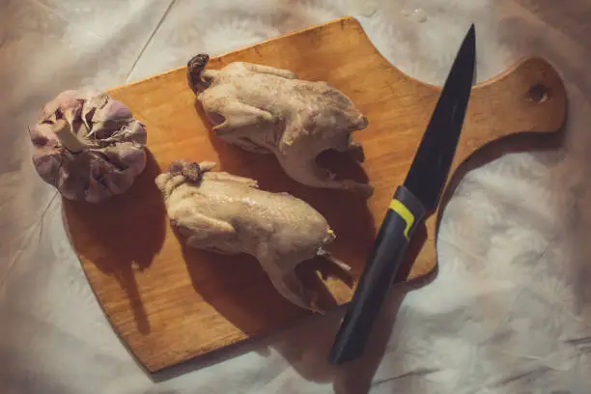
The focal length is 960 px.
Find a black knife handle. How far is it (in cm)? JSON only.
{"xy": [377, 276], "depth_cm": 59.2}
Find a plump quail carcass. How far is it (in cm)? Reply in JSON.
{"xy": [246, 224], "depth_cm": 57.2}
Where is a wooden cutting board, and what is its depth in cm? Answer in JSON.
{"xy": [238, 288], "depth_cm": 60.6}
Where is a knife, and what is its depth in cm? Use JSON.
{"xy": [409, 204], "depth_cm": 59.5}
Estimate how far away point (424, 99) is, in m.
0.63
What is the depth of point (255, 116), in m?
0.57
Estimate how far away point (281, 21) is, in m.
0.66
